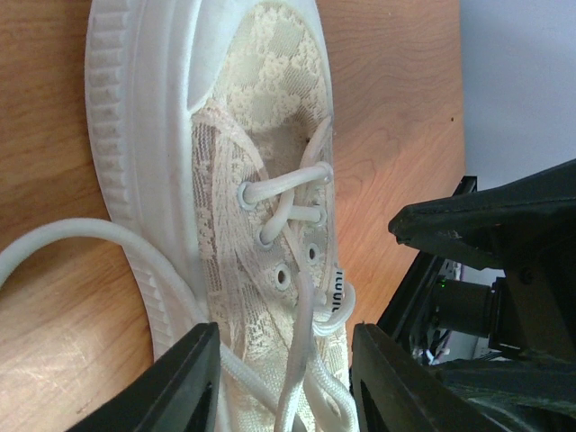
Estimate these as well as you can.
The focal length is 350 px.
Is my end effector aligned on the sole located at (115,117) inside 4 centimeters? nope
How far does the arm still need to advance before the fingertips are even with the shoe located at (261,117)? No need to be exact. 7 centimeters
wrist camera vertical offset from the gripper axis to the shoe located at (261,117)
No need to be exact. 5 centimeters up
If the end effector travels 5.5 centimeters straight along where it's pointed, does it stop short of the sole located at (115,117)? nope
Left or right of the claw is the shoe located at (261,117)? left
